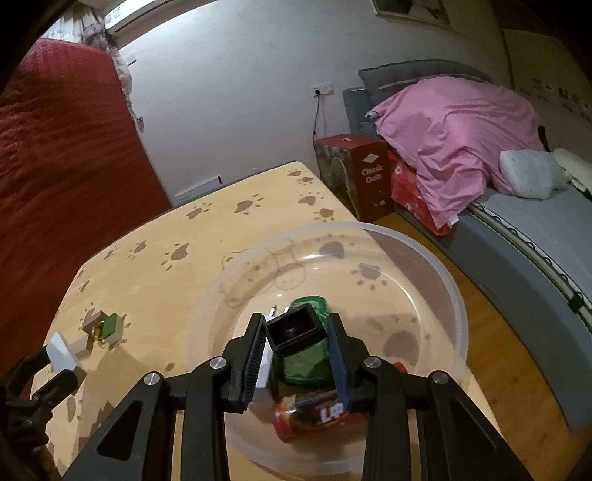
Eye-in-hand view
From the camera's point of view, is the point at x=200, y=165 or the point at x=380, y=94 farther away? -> The point at x=200, y=165.
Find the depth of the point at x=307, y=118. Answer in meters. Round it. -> 1.5 m.
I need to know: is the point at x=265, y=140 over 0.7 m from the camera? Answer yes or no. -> Yes.
